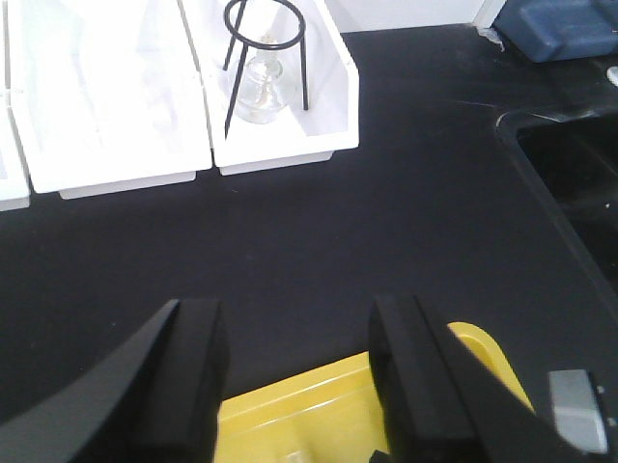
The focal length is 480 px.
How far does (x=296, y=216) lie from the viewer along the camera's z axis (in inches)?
20.28

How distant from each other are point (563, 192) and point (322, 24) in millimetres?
367

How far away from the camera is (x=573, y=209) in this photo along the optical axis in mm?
594

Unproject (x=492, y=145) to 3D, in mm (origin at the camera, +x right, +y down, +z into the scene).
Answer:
(253, -86, 623)

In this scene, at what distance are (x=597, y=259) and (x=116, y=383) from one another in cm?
61.0

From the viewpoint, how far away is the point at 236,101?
0.531 metres

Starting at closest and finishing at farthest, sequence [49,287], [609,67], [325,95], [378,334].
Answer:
[378,334], [49,287], [325,95], [609,67]

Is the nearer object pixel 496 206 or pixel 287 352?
pixel 287 352

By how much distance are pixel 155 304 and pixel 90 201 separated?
0.131m

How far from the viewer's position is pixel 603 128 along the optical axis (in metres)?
0.687

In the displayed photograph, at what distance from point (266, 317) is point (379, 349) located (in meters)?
0.356

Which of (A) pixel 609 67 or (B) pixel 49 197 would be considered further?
(A) pixel 609 67

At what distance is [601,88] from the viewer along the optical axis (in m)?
0.721

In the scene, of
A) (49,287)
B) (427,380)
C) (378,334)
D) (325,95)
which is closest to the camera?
(427,380)

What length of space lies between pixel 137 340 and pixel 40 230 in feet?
1.389

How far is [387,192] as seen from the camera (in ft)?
1.816

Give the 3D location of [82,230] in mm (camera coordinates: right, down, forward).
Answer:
(-210, 18, 465)

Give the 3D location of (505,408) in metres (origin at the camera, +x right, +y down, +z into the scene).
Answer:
(0.033, 0.031, 0.076)

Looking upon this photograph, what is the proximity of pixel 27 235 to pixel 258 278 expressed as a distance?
0.726 feet

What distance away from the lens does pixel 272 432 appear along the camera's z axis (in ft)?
1.312

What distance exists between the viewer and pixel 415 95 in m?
0.645

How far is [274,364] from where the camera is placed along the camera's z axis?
0.429 metres

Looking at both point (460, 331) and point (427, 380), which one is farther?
point (460, 331)
